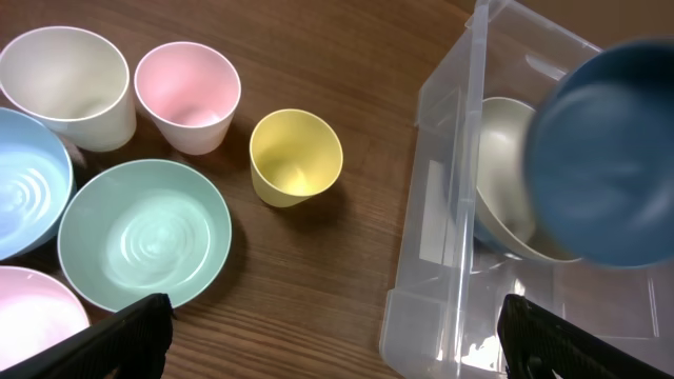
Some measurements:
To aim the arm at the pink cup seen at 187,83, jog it 13.6 centimetres to the left and 2.3 centimetres up.
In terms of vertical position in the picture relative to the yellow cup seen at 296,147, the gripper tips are further down.
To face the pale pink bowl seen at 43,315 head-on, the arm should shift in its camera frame down.
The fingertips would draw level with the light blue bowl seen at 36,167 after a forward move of 19.3 centimetres.
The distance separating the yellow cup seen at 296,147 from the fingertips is 25.5 centimetres.
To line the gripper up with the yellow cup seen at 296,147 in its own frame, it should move 4.0 centimetres to the left and 3.9 centimetres down.
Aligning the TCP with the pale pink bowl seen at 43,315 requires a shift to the left.
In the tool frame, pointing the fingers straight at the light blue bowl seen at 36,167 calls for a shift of 25.4 centimetres to the left and 3.7 centimetres down.
